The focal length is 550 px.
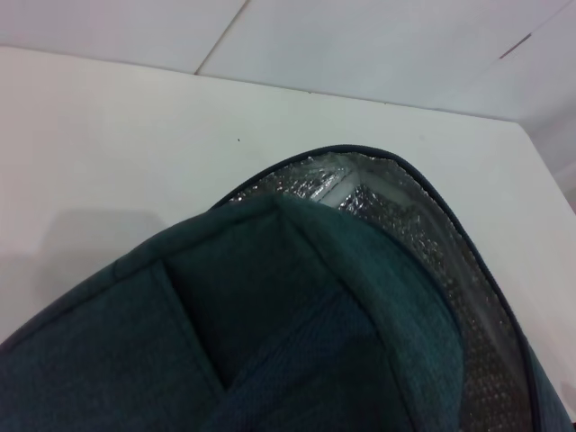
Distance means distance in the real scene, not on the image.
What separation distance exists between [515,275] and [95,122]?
0.485 m

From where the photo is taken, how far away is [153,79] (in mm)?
429

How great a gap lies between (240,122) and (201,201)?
0.330ft

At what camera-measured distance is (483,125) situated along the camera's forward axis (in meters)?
0.794

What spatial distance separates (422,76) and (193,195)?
0.340 meters

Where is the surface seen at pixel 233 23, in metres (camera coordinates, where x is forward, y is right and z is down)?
(0.424, -0.037, -0.150)

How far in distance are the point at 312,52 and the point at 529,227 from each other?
402 mm

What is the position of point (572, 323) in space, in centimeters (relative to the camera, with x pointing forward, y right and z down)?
(65.8, 34.5, 12.5)

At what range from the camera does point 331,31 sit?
0.477 meters

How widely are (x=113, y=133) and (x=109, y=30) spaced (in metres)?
0.073

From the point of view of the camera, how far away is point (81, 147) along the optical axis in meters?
0.358

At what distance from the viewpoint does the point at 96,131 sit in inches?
14.62

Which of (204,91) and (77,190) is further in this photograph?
(204,91)

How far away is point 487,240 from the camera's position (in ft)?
2.067

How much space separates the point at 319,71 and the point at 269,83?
5.2 centimetres

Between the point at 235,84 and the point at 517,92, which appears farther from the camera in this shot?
the point at 517,92

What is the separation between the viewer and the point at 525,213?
2.395 ft

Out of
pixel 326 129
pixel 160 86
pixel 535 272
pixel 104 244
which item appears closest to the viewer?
pixel 104 244

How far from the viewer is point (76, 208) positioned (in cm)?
33.3

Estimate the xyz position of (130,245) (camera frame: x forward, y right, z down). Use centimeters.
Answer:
(34.3, -9.5, 1.7)

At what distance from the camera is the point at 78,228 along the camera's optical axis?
32.8 cm

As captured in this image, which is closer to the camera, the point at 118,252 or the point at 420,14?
the point at 118,252

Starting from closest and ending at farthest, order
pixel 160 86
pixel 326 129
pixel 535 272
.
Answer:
pixel 160 86 < pixel 326 129 < pixel 535 272
